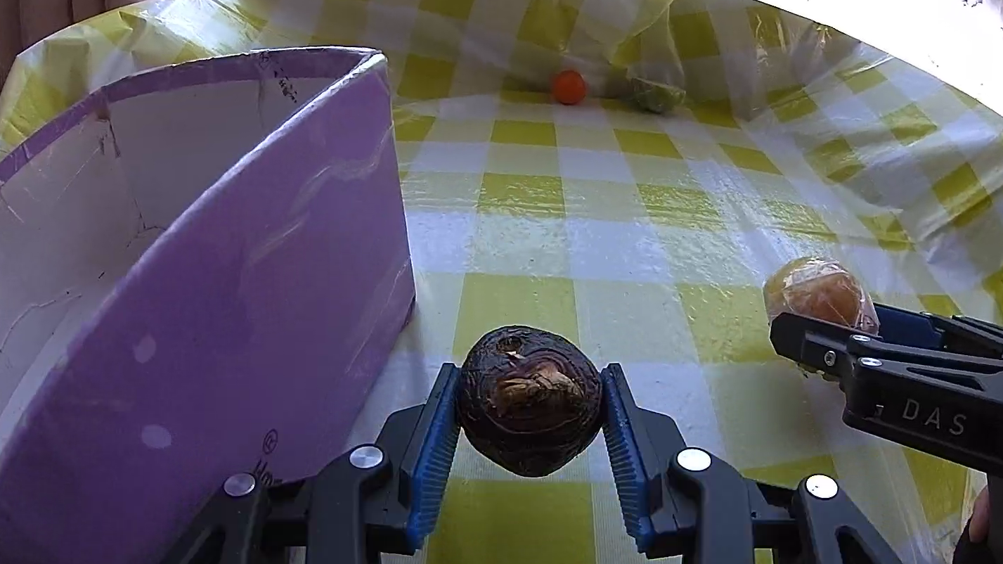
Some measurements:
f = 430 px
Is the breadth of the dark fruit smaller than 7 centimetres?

Yes

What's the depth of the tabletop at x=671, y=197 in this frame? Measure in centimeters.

31.1 centimetres

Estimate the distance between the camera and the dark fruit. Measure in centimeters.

10.1 centimetres

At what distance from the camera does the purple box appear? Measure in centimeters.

6.1 centimetres

